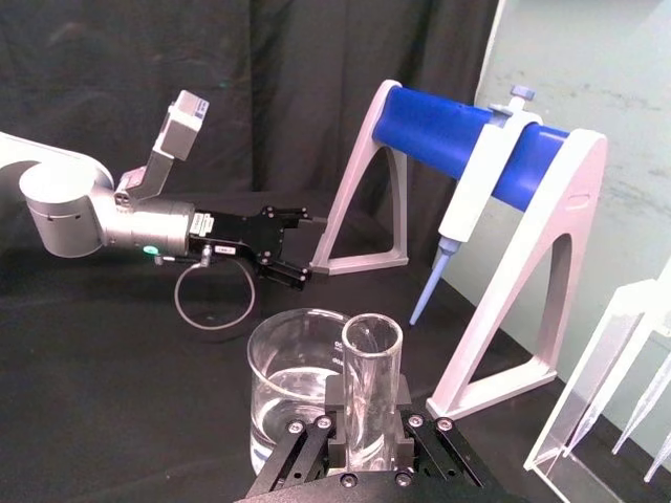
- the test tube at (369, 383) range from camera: 0.122m
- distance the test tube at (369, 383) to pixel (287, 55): 0.792m
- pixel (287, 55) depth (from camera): 0.787m
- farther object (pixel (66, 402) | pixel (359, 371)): Pixel (66, 402)
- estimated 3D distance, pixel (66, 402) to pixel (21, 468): 0.061m
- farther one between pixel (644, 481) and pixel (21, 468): Pixel (644, 481)
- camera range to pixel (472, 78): 0.894m
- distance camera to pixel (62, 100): 0.697m
